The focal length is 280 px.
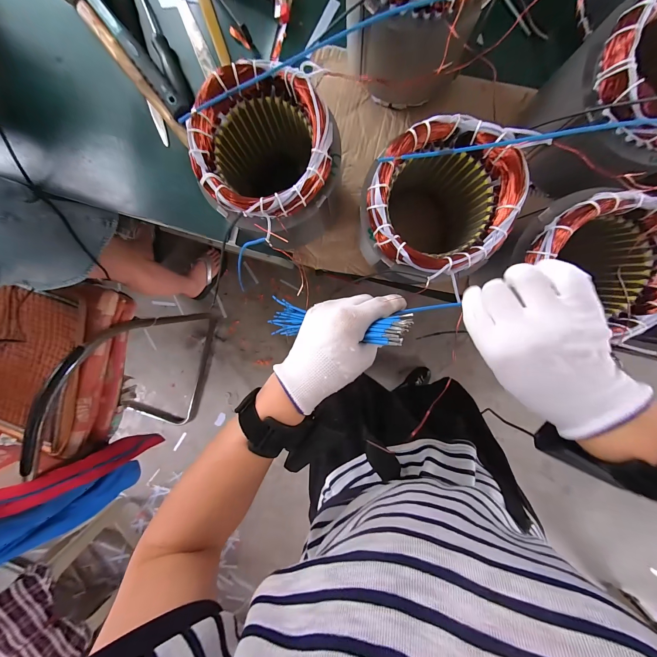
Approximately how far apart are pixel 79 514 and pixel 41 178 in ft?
2.758

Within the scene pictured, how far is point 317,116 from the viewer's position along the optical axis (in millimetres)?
254

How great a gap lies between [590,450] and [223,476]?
296 millimetres

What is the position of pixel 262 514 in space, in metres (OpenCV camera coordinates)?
(-0.340, 0.963, 1.470)

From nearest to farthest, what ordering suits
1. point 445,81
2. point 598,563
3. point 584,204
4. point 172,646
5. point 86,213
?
point 172,646, point 584,204, point 445,81, point 86,213, point 598,563

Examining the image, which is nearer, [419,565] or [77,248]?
[419,565]

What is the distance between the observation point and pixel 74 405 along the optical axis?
0.734m

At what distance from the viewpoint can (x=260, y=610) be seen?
179 mm

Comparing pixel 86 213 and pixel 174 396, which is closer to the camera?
pixel 86 213

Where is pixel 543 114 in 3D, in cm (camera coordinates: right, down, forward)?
(23.6, -23.6, 31.2)

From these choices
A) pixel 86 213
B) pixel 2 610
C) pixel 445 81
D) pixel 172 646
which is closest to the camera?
pixel 172 646

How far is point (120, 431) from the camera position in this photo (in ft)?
4.444

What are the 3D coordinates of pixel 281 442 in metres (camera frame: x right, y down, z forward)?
(-0.042, 0.102, 0.253)

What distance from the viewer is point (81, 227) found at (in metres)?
0.556

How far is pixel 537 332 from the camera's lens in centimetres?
19.4

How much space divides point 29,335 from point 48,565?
0.912 meters

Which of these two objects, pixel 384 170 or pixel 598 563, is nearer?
pixel 384 170

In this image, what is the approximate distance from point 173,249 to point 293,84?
120.0 centimetres

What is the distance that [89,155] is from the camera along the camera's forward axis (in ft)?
1.540

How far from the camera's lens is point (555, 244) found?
0.260 meters

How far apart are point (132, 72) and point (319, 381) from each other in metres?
0.540

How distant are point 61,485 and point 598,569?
2.245 metres

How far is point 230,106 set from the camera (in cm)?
29.4
